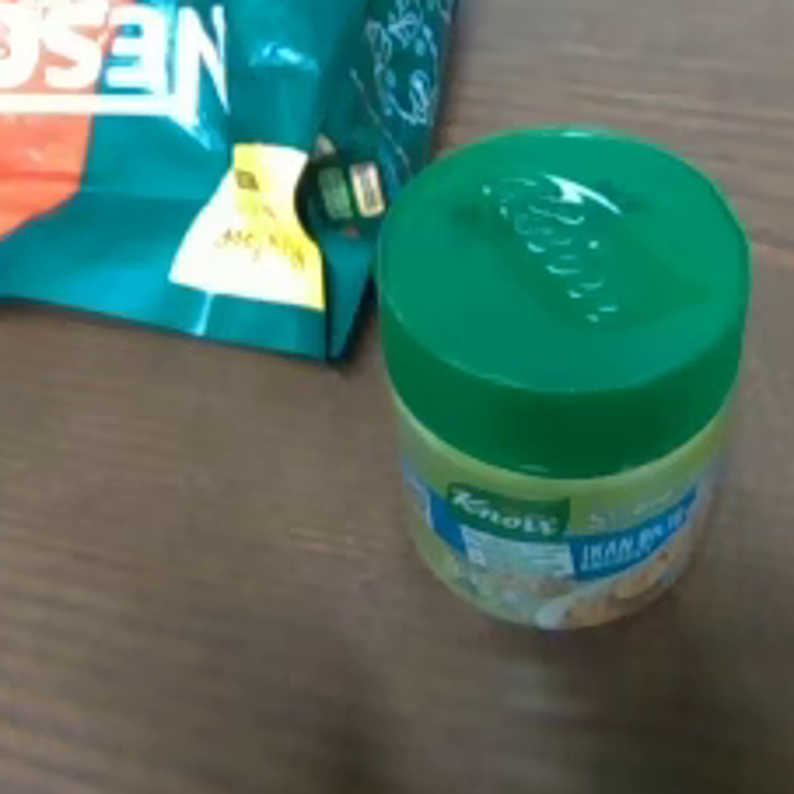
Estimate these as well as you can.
### Would the green Nescafe bag located at (x=50, y=82) slide through a gap that the green-lidded jar located at (x=564, y=239) only barely fits through?
1) yes 2) no
2

### If the camera panned left, would the green Nescafe bag located at (x=50, y=82)'s distance from the centre of the view grow?
1) yes 2) no
2

